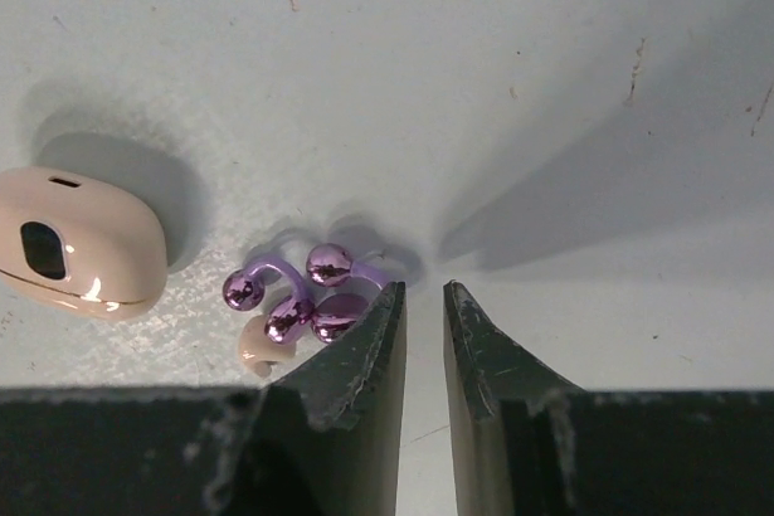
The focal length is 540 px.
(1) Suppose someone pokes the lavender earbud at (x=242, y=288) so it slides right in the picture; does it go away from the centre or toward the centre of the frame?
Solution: Toward the centre
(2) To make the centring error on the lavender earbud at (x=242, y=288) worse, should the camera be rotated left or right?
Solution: Right
